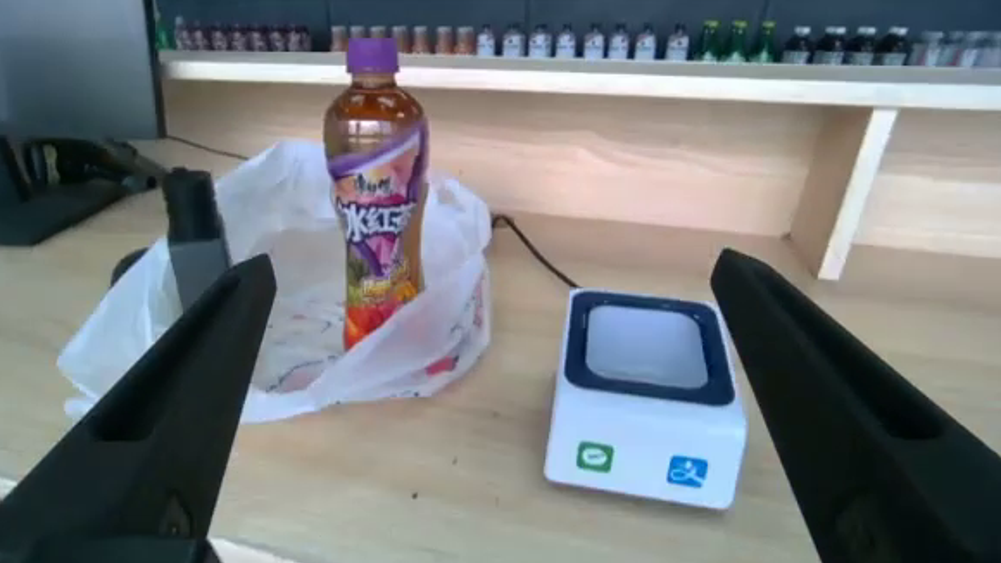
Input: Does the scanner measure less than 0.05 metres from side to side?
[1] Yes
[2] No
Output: 2
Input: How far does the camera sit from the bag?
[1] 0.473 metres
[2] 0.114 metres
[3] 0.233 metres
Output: 1
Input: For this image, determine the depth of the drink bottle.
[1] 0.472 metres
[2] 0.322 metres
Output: 2
